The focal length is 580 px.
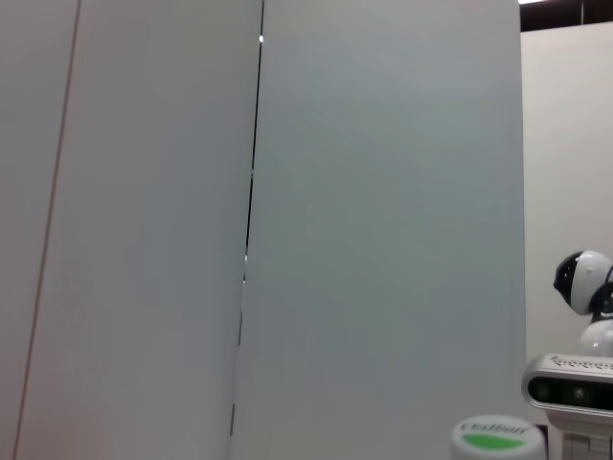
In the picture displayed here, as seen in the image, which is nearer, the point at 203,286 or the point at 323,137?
the point at 203,286

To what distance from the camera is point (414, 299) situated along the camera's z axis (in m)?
0.778

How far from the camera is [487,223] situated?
0.769 metres

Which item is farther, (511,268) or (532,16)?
(532,16)

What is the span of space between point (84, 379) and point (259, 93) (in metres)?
0.532

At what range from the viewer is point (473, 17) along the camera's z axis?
0.834 m

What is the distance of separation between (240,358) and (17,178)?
0.444 metres

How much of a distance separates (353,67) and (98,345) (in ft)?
1.797

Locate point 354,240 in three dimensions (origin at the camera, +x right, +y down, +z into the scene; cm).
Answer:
(7.6, 1.1, 82.0)

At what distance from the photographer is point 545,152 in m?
2.823

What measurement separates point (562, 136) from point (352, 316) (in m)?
2.405

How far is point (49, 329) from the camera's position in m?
0.505

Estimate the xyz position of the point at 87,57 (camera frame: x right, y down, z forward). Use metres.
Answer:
(-0.201, -0.165, 0.556)

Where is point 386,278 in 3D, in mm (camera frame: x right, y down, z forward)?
(117, 63, 795)

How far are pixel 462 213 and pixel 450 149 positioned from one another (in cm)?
9.3

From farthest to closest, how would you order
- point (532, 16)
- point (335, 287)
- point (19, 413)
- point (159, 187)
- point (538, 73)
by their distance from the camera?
point (532, 16) → point (538, 73) → point (335, 287) → point (159, 187) → point (19, 413)

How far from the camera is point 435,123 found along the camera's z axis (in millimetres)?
820

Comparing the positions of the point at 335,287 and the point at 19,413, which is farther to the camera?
the point at 335,287

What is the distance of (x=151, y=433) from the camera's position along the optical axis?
643mm

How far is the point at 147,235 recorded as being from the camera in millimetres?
638

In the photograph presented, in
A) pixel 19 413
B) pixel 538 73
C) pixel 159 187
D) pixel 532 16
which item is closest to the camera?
pixel 19 413

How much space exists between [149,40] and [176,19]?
0.070 m

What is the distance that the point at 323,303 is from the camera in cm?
81.4
